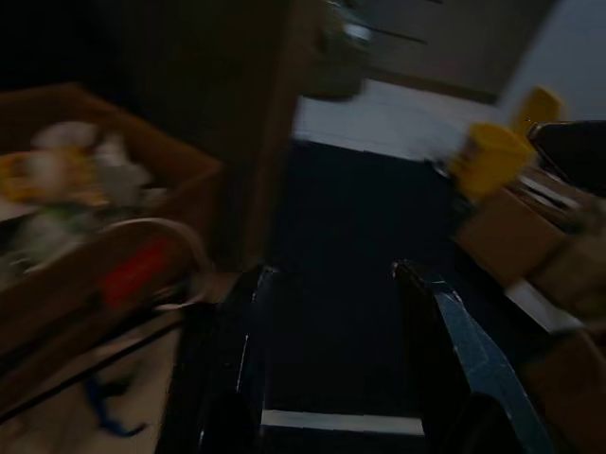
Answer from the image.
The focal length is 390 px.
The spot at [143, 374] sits 0.79 m from the camera.
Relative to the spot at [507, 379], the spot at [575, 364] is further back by 0.71 m.
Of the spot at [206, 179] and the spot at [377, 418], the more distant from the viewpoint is the spot at [377, 418].
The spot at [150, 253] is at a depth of 0.47 m.
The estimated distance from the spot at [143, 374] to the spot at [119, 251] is 0.48 m.
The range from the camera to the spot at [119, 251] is 0.42 m.
